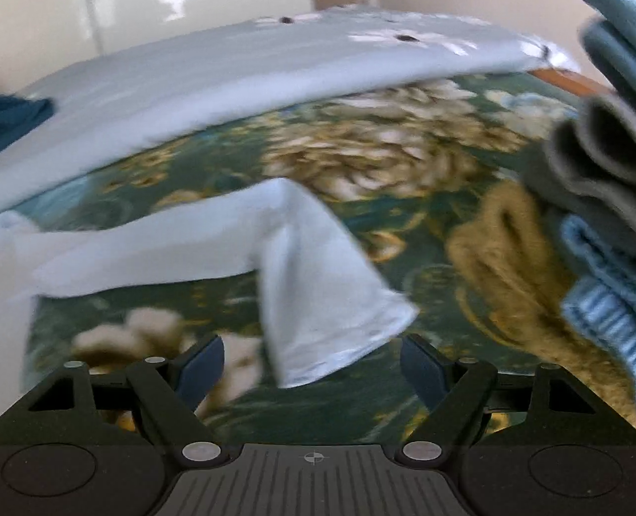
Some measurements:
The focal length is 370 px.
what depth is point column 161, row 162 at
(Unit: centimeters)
40.0 cm
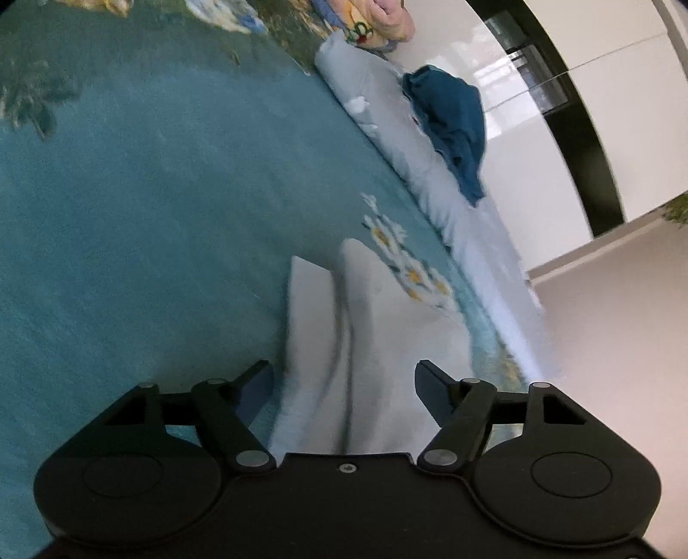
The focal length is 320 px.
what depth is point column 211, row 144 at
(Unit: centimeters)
18.6 cm
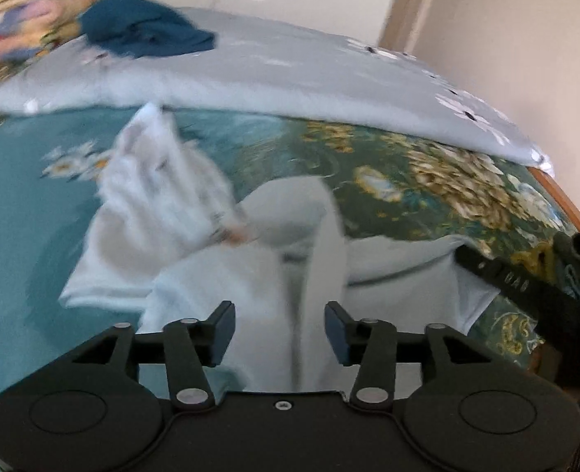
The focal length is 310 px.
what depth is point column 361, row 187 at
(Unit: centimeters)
41.2 cm
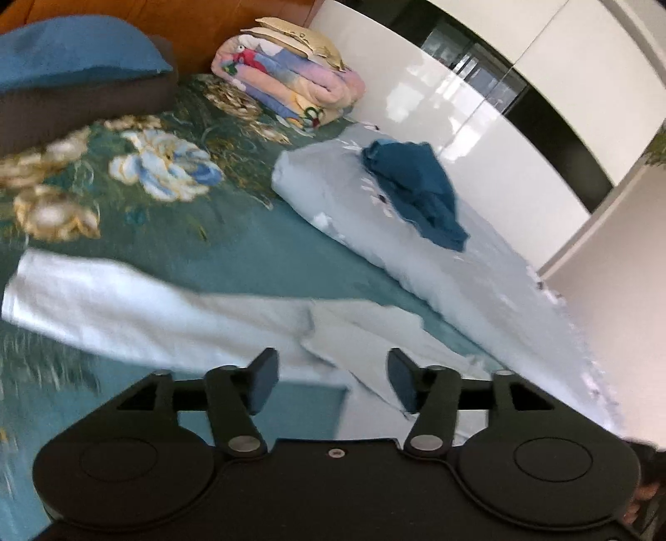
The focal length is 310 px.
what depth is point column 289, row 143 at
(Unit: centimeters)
72.0 cm
